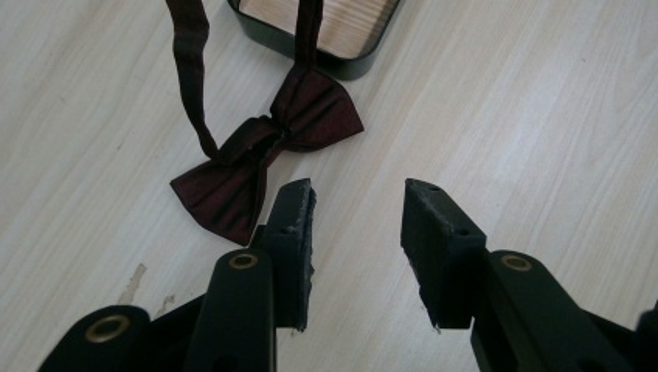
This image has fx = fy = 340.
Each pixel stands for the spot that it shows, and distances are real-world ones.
* **range point [621, 31] to point [346, 284]:** 25 cm
* **distance from camera to point [190, 44]:** 13 cm
* **range to point [304, 148]:** 21 cm
* **point [118, 326] to point [304, 148] straight line:** 16 cm
